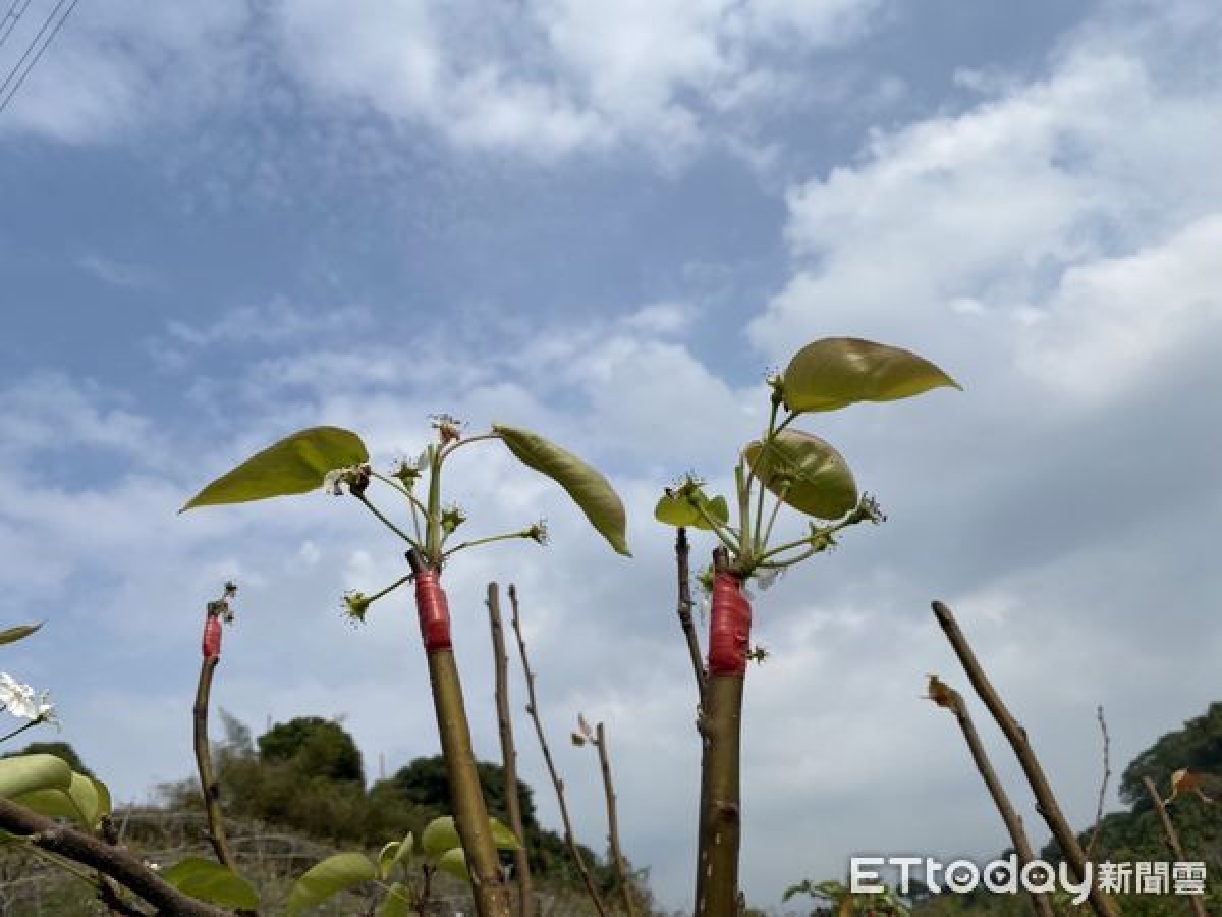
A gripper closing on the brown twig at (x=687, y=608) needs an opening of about 0.7 centimeters.
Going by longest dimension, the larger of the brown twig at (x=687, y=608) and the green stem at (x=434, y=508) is the brown twig.
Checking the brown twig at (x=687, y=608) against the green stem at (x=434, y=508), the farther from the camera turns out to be the brown twig.
